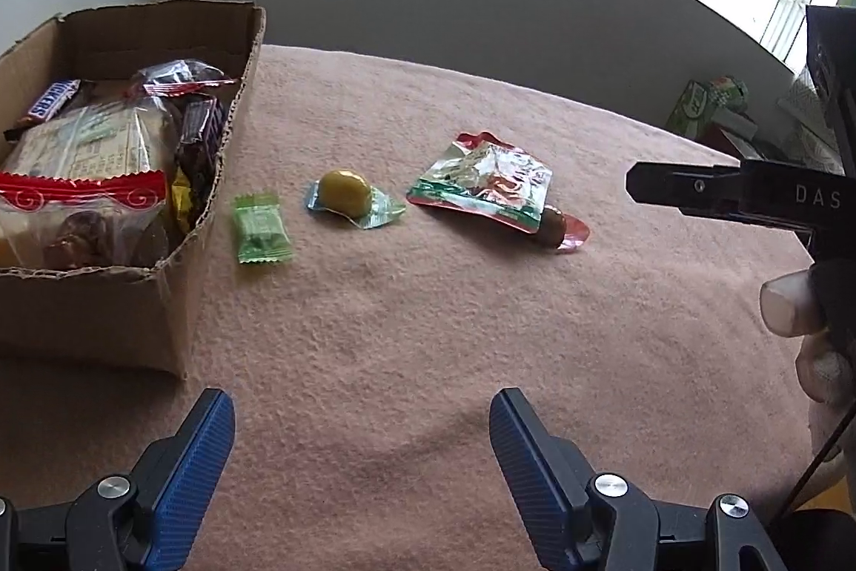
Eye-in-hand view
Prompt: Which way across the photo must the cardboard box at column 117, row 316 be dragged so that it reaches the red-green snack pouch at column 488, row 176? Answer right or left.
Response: right

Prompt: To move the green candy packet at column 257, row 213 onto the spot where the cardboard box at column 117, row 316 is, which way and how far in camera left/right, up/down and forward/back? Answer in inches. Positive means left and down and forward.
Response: (+0.8, +1.6, -3.7)

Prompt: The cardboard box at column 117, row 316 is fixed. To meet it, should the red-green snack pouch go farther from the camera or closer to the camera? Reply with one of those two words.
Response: closer

